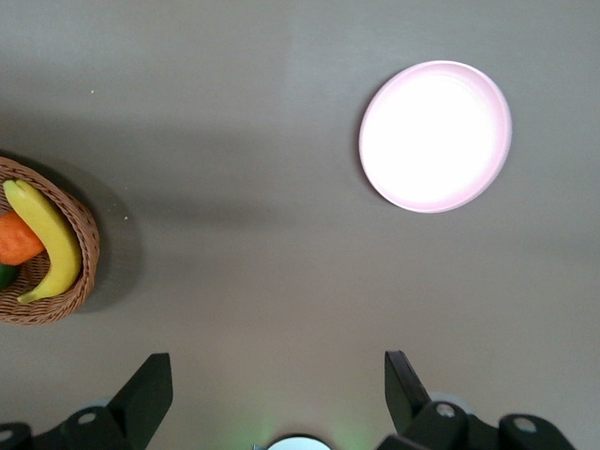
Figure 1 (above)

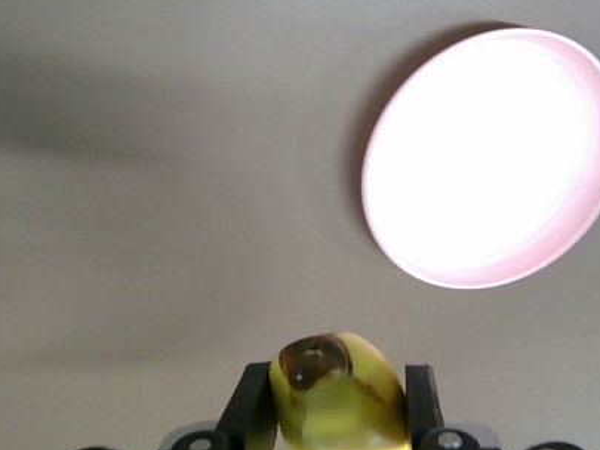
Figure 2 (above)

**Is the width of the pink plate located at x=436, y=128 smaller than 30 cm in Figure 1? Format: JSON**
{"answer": true}

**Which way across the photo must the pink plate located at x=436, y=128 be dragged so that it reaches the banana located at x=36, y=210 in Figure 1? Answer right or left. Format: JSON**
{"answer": "left"}

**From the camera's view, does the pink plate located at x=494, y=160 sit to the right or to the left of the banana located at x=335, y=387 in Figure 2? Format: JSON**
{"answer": "right"}

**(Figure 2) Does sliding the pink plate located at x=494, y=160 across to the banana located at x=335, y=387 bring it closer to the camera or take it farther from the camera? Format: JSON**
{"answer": "closer"}

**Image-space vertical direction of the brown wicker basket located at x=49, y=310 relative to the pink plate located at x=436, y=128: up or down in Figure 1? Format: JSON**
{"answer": "down"}

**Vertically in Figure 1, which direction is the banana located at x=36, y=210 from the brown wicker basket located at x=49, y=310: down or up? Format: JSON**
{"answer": "up"}

